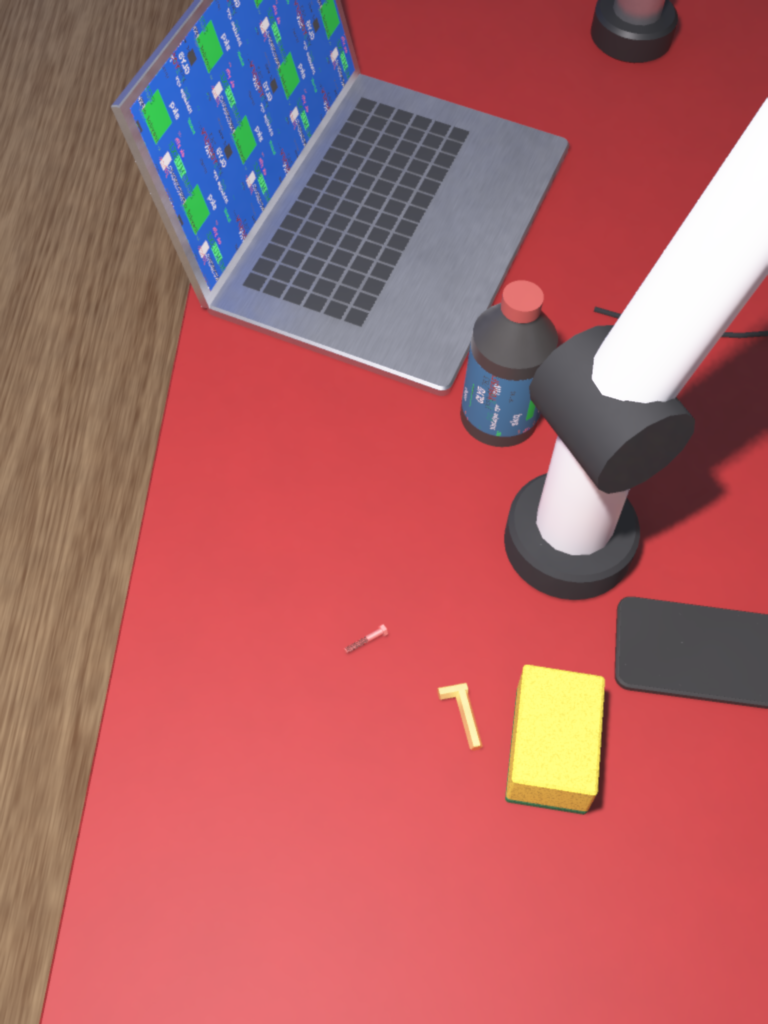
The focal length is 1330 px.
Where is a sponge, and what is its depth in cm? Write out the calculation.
Location: (555, 740)
Edges: (549, 808), (564, 671)
Size in the image = √((564 − 549)² + (808 − 671)²) = 138 px
True size ≈ 9.3 cm
Depth = focal length × true size ÷ size in the image = 1330 × 9.3 ÷ 138 = 89.6 cm
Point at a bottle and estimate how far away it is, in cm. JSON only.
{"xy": [506, 367], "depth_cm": 99.4}
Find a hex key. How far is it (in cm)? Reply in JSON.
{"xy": [464, 712], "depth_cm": 94.4}
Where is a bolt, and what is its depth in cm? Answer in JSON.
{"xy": [366, 639], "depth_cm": 97.4}
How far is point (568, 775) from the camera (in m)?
0.887
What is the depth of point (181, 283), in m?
2.151
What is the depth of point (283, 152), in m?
1.193
